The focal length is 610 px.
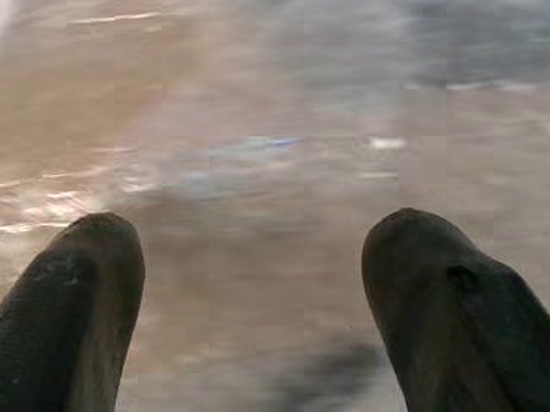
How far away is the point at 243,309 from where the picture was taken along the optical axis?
0.14 metres

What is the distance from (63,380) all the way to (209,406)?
0.339ft

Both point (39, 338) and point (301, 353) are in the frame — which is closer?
point (39, 338)

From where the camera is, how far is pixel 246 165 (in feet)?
0.41

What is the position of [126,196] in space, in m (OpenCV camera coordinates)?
(-0.031, -0.002, 0.122)

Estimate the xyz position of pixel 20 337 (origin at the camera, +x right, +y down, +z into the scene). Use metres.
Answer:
(-0.028, 0.014, 0.063)

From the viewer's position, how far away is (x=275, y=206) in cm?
12.6

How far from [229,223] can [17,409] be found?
7.3 cm

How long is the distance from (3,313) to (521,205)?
114 millimetres

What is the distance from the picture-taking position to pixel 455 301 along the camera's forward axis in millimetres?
75

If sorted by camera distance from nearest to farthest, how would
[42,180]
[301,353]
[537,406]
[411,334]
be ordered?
[537,406]
[411,334]
[42,180]
[301,353]

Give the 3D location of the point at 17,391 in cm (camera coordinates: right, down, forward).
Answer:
(-2.5, 1.8, 5.7)

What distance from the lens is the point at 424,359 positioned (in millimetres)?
83

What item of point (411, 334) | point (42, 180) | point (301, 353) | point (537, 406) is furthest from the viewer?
point (301, 353)

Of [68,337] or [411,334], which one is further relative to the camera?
[411,334]

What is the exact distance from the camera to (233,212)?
125 millimetres

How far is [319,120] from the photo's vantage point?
0.422 feet

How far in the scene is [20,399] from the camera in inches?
2.23

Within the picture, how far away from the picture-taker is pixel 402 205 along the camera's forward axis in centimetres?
13.3

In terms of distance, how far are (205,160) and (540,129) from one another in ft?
0.24

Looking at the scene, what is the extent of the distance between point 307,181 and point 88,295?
0.212 ft

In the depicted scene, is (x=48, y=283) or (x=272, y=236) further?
(x=272, y=236)

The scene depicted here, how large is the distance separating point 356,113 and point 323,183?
0.056 feet
